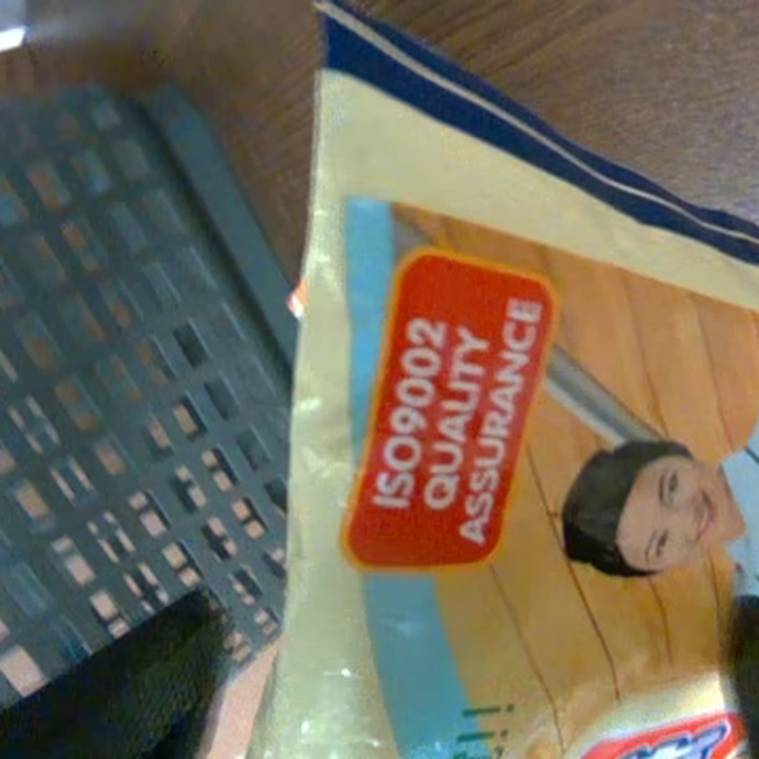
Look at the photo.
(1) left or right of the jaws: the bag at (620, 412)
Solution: Right.
